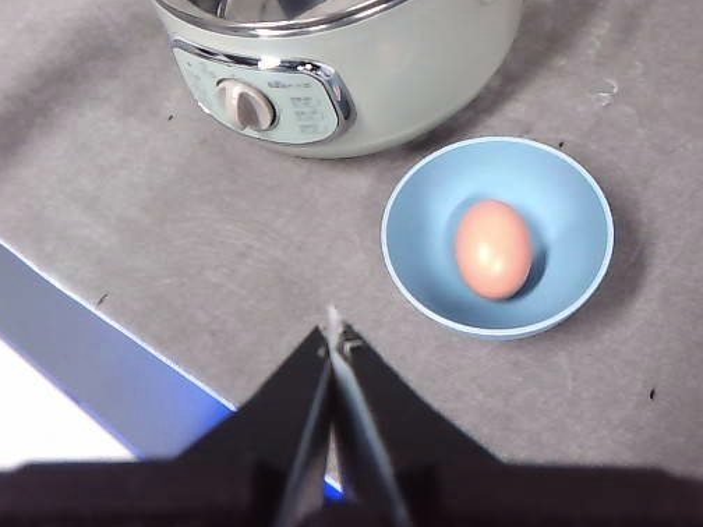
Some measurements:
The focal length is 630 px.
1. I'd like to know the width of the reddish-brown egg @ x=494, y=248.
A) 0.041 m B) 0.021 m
A
